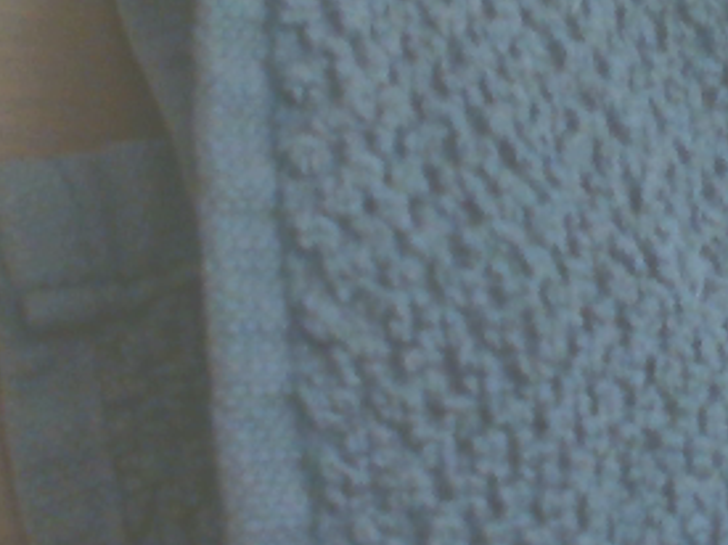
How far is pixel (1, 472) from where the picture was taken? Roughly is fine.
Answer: I'd estimate 15 cm.
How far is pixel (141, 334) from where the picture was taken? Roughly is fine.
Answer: I'd estimate 15 cm.
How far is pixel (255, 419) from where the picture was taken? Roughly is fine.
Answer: I'd estimate 14 cm.
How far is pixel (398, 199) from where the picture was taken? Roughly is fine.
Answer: I'd estimate 15 cm.
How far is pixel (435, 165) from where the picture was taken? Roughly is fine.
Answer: I'd estimate 15 cm.
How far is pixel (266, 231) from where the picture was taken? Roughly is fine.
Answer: I'd estimate 14 cm.
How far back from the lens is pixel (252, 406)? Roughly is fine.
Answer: The depth is 14 cm.
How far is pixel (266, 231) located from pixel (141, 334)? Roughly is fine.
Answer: Best guess: 2 cm.
